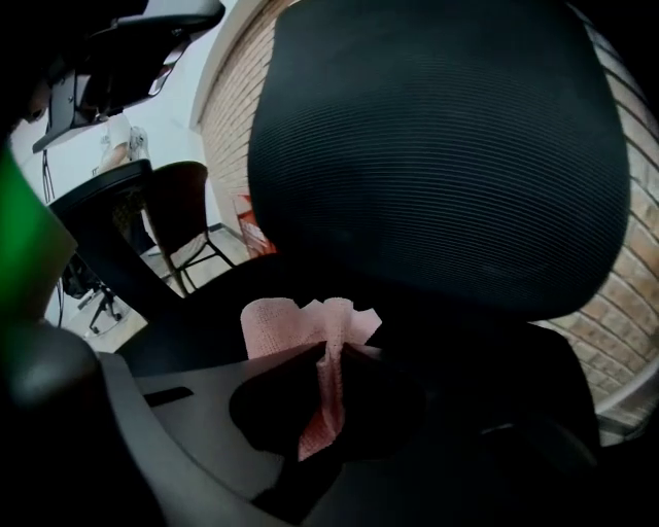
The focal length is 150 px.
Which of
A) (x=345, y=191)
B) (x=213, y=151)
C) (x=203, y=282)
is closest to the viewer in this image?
(x=345, y=191)

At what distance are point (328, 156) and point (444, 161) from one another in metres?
0.091

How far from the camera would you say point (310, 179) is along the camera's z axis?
139 millimetres

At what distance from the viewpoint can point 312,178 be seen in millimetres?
137

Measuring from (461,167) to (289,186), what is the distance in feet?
0.506

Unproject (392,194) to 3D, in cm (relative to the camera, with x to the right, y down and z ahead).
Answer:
(4.8, -5.3, 11.2)

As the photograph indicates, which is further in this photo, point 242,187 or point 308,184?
point 242,187

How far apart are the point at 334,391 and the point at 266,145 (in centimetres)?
24.3

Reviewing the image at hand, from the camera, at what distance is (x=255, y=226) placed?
0.432m

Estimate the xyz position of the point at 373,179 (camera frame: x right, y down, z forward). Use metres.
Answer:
(0.033, -0.065, 0.113)

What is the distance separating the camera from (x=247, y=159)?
16.5 centimetres

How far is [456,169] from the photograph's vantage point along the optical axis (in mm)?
81

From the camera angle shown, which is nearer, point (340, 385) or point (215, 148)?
point (340, 385)

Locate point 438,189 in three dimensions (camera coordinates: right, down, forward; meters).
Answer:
(0.077, -0.052, 0.094)

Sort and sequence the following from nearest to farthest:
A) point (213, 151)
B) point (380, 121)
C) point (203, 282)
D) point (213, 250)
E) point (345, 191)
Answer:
point (380, 121) < point (345, 191) < point (213, 250) < point (203, 282) < point (213, 151)

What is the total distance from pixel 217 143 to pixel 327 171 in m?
1.669

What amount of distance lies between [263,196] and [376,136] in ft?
0.488

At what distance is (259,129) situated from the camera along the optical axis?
0.137 metres

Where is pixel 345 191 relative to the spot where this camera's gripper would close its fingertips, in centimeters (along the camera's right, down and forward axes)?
(1.9, -11.4, 2.3)

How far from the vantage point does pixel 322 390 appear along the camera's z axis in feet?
0.304

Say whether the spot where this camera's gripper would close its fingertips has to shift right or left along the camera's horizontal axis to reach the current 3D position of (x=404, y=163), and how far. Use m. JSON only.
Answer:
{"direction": "right", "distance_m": 0.060}

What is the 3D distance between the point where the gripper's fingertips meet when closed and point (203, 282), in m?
1.207

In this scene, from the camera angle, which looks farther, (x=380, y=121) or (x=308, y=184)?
(x=308, y=184)

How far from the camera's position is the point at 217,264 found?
1091 mm

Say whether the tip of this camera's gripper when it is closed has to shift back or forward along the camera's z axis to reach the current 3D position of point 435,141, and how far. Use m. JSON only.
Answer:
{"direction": "back", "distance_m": 0.027}

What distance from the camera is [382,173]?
0.108 metres

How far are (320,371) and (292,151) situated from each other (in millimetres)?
189
